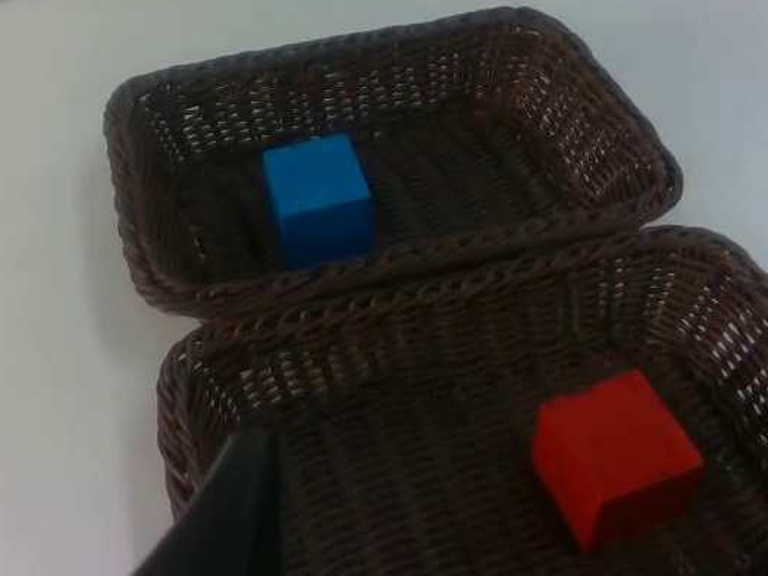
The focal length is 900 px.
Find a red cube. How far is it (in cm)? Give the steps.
Location: (618, 466)
Opposite edges: (583, 391), (651, 528)
Span in the image = √((651 − 583)² + (528 − 391)²) = 153 px
Physical span ≈ 6.7 cm
Depth = focal length × physical span ÷ span in the image = 900 × 6.7 ÷ 153 = 39.4 cm
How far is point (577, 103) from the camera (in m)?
0.540
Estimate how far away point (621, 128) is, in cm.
50.9
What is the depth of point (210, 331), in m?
0.423
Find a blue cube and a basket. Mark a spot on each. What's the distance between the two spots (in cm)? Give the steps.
Blue cube: pixel (319, 190), depth ≈ 47.6 cm
Basket: pixel (498, 143), depth ≈ 57.7 cm
Gap in the image plane ≈ 12.1 cm
Depth gap = 57.7 − 47.6 = 10.1 cm
Distance = √(gap in the image plane² + depth gap²) = √(12.1² + 10.1²) = 15.8 cm
